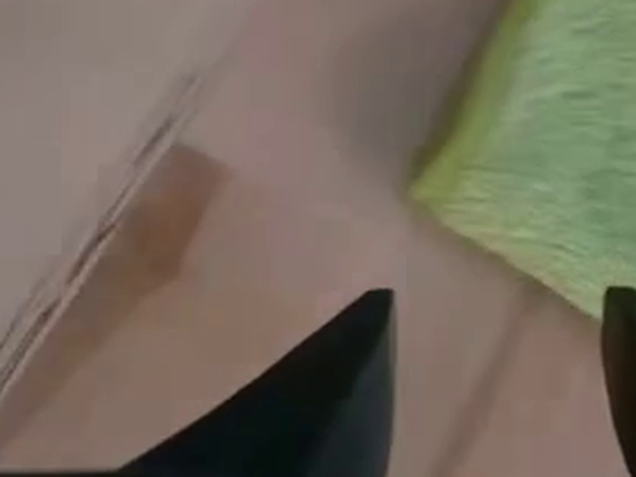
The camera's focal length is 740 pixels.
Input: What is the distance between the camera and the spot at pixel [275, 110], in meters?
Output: I'd estimate 0.164 m.
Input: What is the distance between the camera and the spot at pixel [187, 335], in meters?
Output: I'd estimate 0.159 m.
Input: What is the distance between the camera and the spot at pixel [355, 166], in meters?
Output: I'd estimate 0.165 m.
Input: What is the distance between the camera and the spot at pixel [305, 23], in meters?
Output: I'd estimate 0.165 m.
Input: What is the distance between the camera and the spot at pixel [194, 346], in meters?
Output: I'd estimate 0.159 m.
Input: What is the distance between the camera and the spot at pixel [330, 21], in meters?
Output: I'd estimate 0.166 m.
